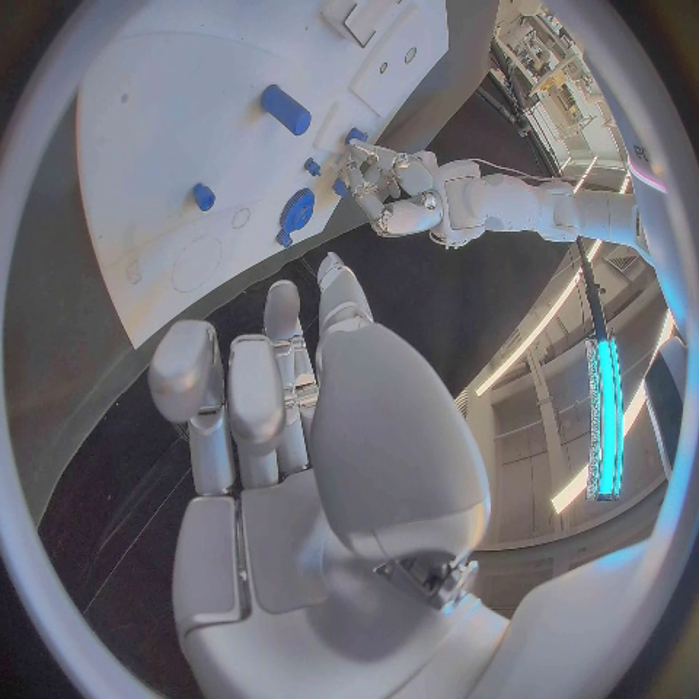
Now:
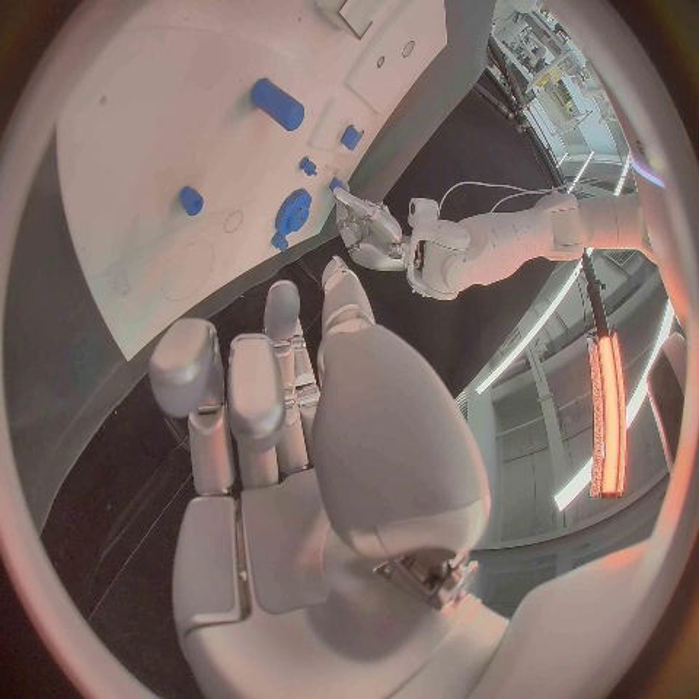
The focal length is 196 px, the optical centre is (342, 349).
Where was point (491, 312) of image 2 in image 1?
[491, 313]
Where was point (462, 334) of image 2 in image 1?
[462, 335]
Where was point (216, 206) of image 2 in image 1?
[225, 202]
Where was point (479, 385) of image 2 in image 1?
[479, 386]
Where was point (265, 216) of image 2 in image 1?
[271, 213]
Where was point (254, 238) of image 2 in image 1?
[259, 234]
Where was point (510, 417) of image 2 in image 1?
[509, 420]
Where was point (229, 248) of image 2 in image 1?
[236, 243]
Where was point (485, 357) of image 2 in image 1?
[485, 358]
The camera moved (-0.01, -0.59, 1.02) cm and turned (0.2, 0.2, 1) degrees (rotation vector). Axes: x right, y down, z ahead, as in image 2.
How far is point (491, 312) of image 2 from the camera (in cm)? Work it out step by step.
Same point in image 1: (491, 313)
Lens distortion: too large to triangulate
Depth by eye ≈ 99.7 cm
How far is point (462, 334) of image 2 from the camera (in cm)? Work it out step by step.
Same point in image 1: (462, 335)
Lens distortion: too large to triangulate
Depth by eye ≈ 108.7 cm
